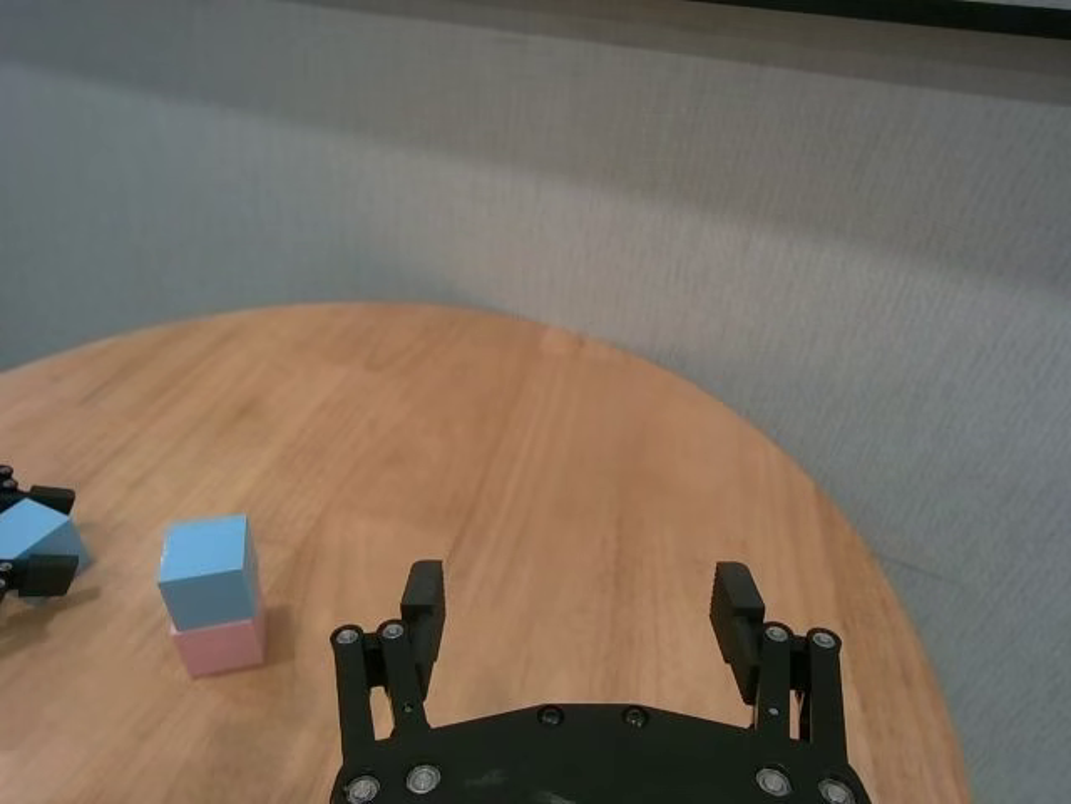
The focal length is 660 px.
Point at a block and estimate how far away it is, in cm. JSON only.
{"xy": [210, 587], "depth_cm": 25.0}
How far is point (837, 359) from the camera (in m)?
0.450
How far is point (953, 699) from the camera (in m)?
0.546
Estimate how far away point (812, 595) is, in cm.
32.9
